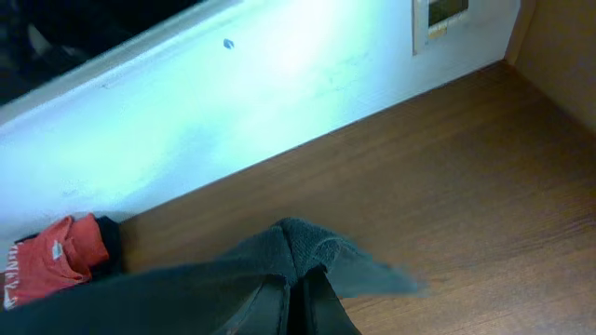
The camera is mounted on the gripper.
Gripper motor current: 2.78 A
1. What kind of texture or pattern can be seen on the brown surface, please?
Wood grain
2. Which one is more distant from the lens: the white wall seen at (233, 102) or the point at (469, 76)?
the point at (469, 76)
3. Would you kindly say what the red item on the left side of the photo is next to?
The red item is next to a black object, near the white surface.
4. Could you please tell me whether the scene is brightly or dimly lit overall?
The scene is rather dimly lit overall, with dark shadowy areas.
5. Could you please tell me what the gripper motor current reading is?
The gripper motor current reading is 2.78 A.
